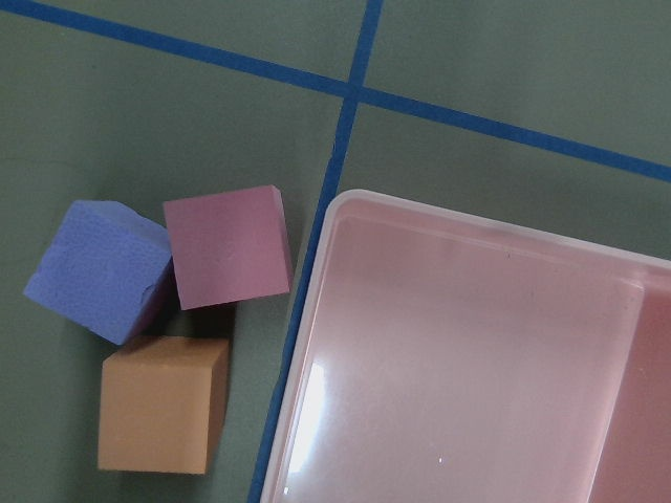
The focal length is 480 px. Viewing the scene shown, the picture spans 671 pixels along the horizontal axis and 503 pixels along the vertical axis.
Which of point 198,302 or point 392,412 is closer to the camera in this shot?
point 198,302

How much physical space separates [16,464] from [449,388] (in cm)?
30.2

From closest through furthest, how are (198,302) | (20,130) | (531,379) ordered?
(198,302), (20,130), (531,379)

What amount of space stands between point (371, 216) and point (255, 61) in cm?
12.7

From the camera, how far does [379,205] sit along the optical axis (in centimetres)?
24.4

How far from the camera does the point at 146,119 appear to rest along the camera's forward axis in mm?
315

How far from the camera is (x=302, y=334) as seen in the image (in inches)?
9.12

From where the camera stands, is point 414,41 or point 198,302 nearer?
point 198,302

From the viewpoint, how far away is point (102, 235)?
25.9cm

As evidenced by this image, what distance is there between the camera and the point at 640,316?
0.342m

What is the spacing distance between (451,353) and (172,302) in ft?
0.637

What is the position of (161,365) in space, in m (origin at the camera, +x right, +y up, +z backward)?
(-0.096, -0.064, -0.268)

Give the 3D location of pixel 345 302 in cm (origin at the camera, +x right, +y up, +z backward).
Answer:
(0.7, -3.6, -33.1)

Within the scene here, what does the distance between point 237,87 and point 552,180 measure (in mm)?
221

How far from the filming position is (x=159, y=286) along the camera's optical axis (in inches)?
10.81

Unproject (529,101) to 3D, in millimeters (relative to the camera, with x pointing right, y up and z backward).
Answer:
(131, 101, -327)

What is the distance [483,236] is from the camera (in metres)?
0.322

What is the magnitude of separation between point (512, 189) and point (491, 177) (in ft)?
0.055

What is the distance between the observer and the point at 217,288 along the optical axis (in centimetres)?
26.3

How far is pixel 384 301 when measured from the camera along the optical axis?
13.08 inches

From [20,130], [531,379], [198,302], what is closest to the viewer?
[198,302]

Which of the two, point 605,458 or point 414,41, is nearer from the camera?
point 414,41

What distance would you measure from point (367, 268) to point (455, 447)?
143 millimetres
